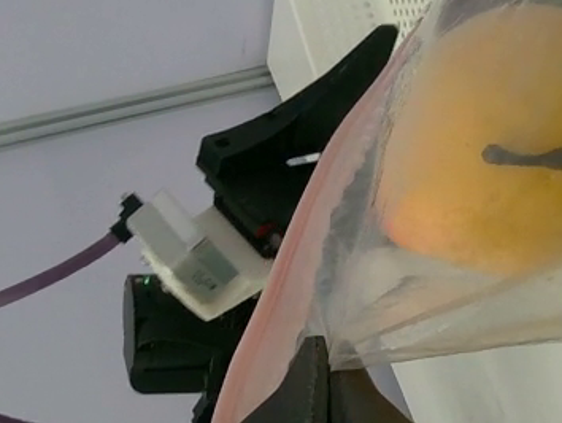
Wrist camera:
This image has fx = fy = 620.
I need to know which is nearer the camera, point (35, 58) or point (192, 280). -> point (192, 280)
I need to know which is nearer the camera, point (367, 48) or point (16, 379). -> point (367, 48)
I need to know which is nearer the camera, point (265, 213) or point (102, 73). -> point (265, 213)
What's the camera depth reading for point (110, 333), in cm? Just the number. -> 91.2
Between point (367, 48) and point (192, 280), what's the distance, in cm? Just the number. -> 15.4
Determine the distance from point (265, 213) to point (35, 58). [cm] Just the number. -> 71.3
